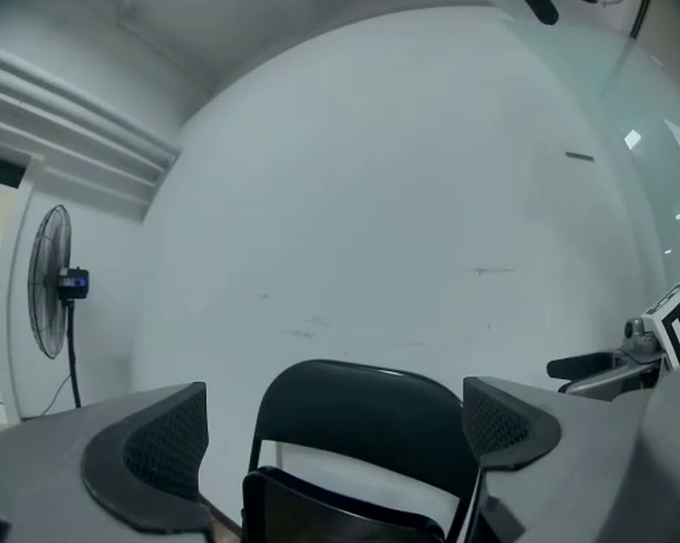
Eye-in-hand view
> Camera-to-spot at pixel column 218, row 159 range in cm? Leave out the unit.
78
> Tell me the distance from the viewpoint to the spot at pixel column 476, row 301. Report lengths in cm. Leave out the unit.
31
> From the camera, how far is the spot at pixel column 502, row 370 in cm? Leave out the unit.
27
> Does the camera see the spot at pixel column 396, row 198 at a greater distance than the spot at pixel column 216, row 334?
No.
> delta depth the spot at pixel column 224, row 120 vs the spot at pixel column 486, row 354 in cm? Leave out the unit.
61
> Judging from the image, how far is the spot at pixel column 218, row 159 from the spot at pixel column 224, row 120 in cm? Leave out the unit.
36
